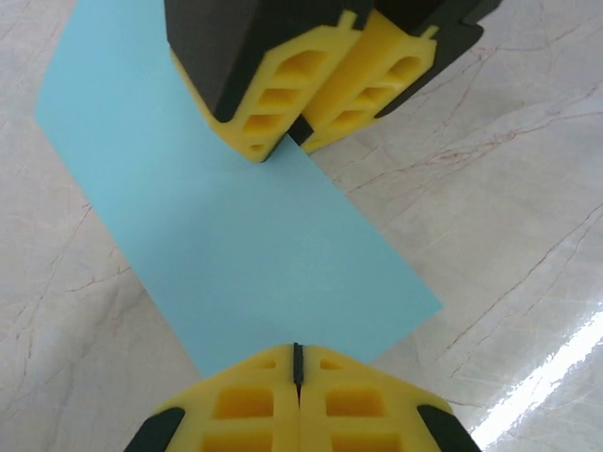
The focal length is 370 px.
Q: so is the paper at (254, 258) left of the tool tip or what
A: Yes
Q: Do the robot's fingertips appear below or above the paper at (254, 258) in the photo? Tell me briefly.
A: The robot's fingertips appear below the paper at (254, 258) in the photo.
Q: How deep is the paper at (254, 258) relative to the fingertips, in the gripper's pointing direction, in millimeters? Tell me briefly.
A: Approximately 60 mm.
